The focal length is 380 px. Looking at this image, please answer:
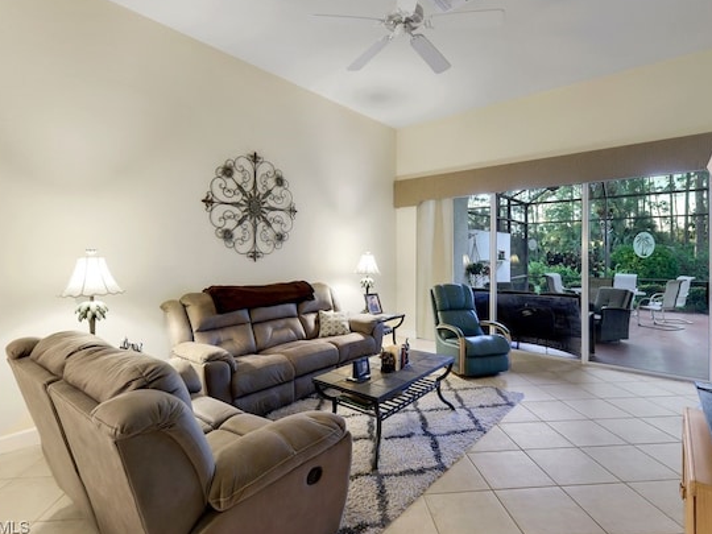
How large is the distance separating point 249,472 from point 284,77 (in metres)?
4.10

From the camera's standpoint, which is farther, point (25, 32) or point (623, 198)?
point (623, 198)

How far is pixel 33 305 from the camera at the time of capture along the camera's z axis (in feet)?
8.73

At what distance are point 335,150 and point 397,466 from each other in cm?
383

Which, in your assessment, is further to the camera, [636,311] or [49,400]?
[636,311]

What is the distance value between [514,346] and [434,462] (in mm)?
3202

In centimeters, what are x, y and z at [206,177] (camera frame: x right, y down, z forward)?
(-146, -88, 366)

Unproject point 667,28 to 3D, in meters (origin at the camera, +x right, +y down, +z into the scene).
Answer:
(2.73, -2.09, 3.23)

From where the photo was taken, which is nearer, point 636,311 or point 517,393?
point 517,393

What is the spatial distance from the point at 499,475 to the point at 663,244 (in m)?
3.35

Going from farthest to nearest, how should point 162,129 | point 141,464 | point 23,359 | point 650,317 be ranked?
point 650,317
point 162,129
point 23,359
point 141,464

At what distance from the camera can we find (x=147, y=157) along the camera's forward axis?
10.6 feet

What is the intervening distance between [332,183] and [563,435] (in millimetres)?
3680

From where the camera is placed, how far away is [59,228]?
2.78 m

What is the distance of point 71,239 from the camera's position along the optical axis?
2.84 meters

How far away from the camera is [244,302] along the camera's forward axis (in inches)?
140

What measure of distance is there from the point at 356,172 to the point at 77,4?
3.30 meters

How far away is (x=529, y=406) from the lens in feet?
10.6

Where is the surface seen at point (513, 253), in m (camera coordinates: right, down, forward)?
(2.17, -0.19, 5.15)

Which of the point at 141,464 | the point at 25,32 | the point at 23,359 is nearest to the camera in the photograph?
the point at 141,464

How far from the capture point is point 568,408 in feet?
10.5

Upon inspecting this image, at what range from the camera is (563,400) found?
337 cm

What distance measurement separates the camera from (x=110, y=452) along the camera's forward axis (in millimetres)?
1113
